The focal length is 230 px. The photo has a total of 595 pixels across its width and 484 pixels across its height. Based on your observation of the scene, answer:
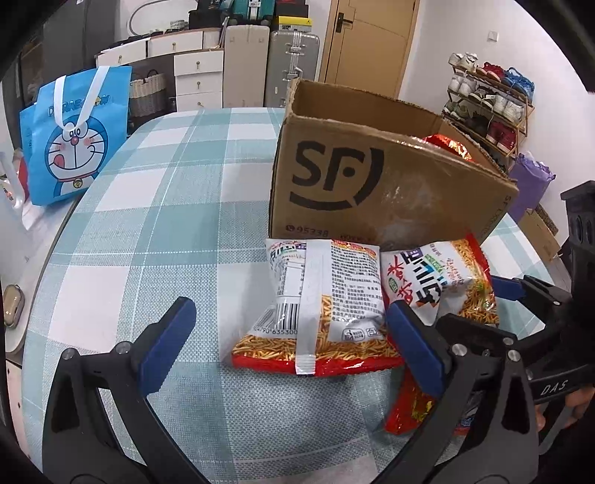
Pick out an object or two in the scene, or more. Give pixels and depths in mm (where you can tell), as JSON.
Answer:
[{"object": "shoe rack", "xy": [490, 100]}, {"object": "open SF cardboard box", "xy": [386, 185], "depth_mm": 168}, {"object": "blue Doraemon bag", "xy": [74, 137]}, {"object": "white noodle-snack bag", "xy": [323, 298], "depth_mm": 144}, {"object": "red pack", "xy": [409, 406]}]

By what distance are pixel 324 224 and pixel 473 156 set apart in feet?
0.755

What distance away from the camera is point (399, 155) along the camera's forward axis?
14.7 centimetres

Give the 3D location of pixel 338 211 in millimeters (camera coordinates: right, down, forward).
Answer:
(41, -19, 194)

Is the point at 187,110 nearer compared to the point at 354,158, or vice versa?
the point at 354,158

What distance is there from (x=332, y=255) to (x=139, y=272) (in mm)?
183

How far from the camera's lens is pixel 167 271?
19.5 centimetres

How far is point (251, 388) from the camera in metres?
0.136

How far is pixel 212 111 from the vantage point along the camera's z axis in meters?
0.535

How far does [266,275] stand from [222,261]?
0.147 ft

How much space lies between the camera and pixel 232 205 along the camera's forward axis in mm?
270

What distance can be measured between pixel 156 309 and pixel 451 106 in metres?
2.717

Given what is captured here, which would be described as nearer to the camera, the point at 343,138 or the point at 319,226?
the point at 343,138

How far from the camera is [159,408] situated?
10.9 cm

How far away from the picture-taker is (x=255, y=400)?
130 millimetres

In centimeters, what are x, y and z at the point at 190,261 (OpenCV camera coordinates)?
(-9.8, 2.7, 20.8)

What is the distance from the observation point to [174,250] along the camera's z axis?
0.702 ft

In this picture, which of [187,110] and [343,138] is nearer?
[343,138]
